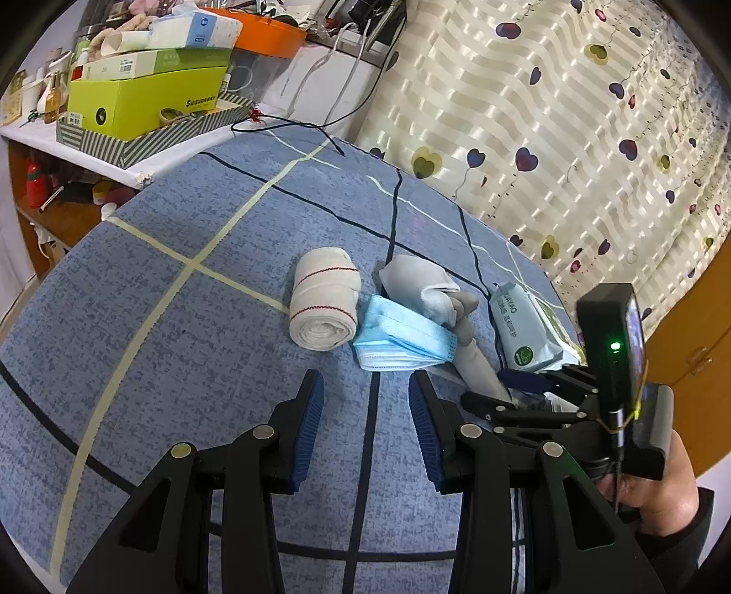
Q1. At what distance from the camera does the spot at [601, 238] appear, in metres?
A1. 0.656 metres

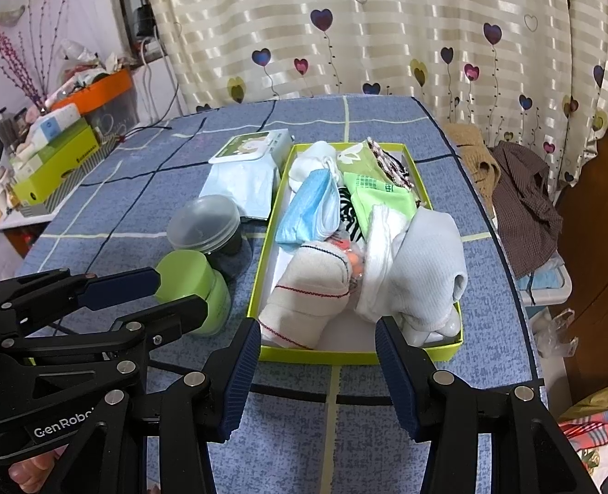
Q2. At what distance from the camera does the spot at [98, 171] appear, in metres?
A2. 0.531 metres

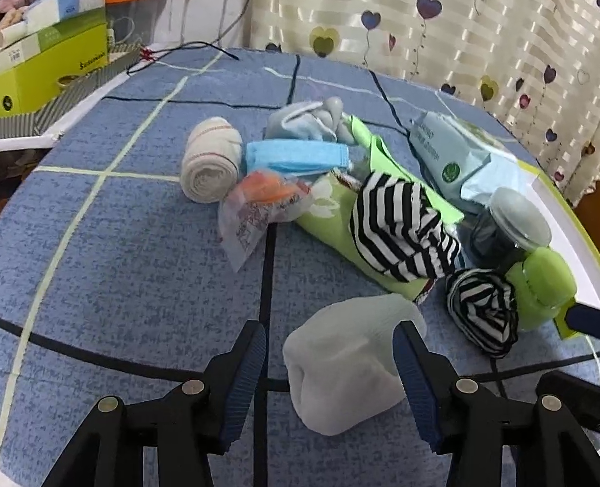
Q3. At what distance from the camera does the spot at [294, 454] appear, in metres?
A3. 0.124 metres

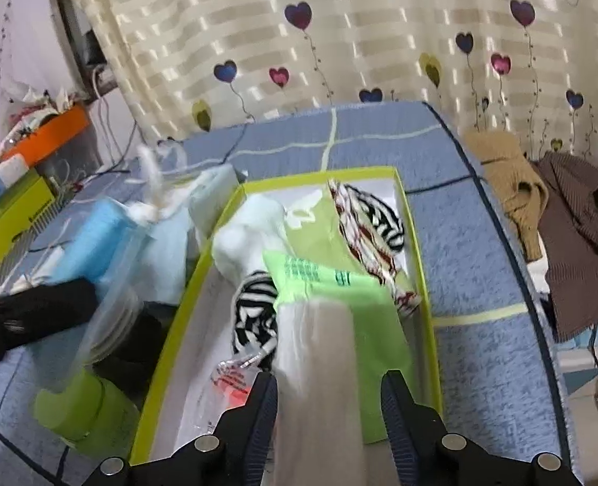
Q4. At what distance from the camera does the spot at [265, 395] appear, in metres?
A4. 0.099 metres

